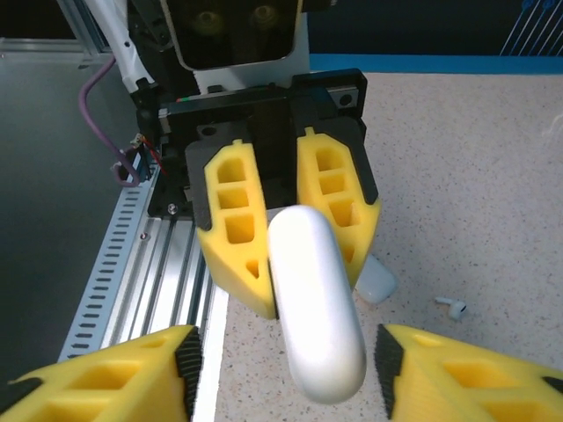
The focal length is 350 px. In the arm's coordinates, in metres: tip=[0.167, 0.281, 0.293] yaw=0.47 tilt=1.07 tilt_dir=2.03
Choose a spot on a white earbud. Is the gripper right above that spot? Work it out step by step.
White earbud: at (458, 307)
Going straight down, the gripper lands at: (287, 344)
Offset right in the image ≈ 0.193 m
Offset up in the image ≈ 0.105 m
Image right, in the arm's axes = (cos(yaw), sin(yaw)) = (cos(0.47), sin(0.47)) = (0.892, 0.453)
Image up, in the arm's axes = (-sin(yaw), cos(yaw)) = (-0.453, 0.892)
Move = offset right × image right + offset up × image up = 0.193 × (0.892, 0.453) + 0.105 × (-0.453, 0.892) = (0.125, 0.181) m
New position = tip + move = (0.167, 0.281) + (0.125, 0.181) = (0.292, 0.462) m
Distance to move = √(0.125² + 0.181²) = 0.220 m
Lined up (within 0.02 m)? 0.220 ≥ 0.02, so no
